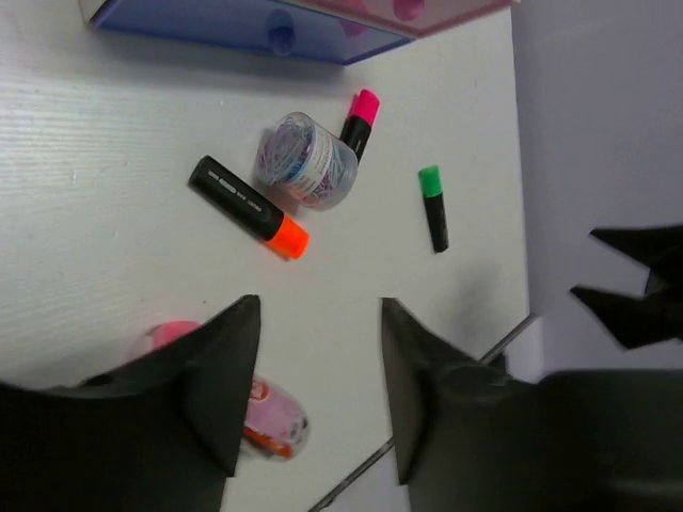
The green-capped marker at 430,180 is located 0.380m from the end effector's fingertips.
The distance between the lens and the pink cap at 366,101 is 0.399m.
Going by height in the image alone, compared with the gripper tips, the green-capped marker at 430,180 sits higher.
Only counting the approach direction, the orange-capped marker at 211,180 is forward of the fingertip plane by 0.140m.
